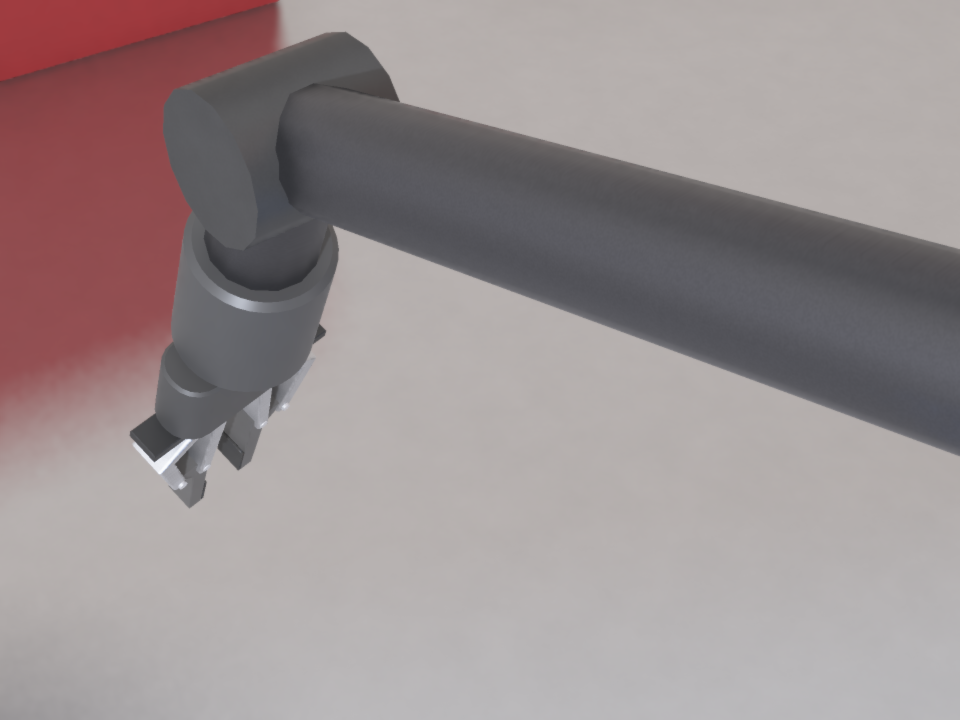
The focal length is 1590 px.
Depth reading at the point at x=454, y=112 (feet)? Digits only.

8.5

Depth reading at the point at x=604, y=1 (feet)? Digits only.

9.5

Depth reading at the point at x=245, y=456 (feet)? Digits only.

2.7

